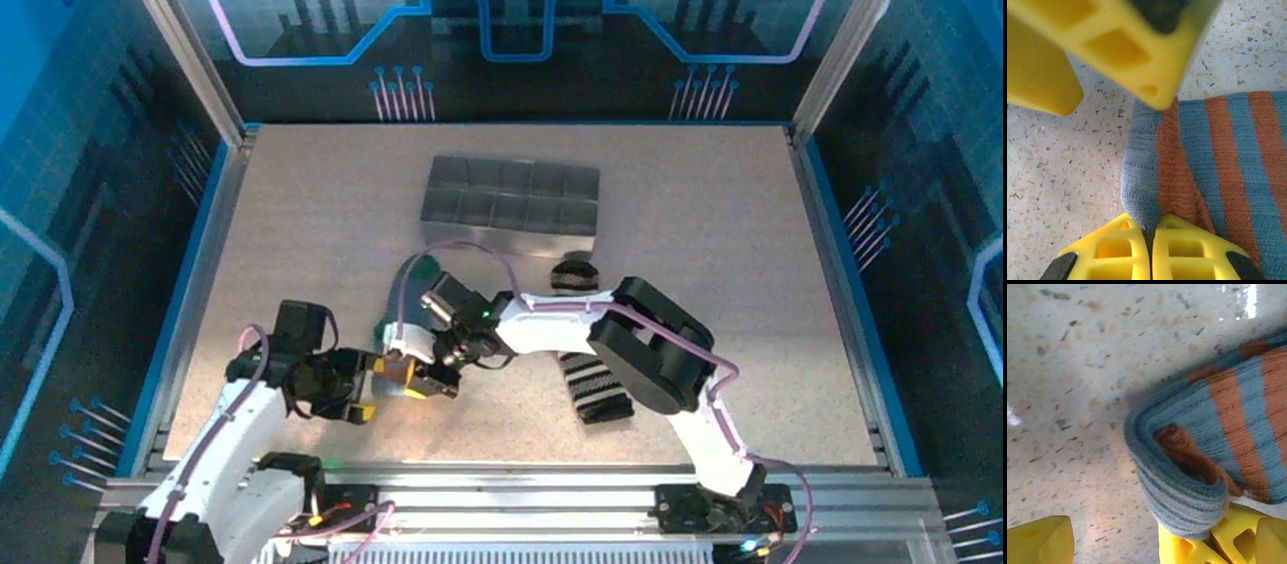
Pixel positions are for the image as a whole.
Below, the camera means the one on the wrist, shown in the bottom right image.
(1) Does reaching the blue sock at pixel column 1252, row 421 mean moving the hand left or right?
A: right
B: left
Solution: A: right
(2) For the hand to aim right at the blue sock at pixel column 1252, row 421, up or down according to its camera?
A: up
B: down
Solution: A: up
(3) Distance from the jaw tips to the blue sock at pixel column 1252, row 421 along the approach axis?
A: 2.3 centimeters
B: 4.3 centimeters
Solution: B: 4.3 centimeters
